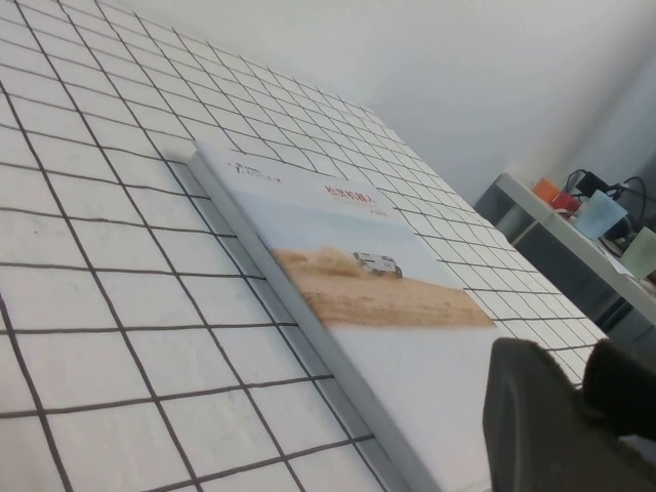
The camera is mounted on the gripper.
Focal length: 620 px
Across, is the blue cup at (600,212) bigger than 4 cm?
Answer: yes
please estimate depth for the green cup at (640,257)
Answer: 119.4 cm
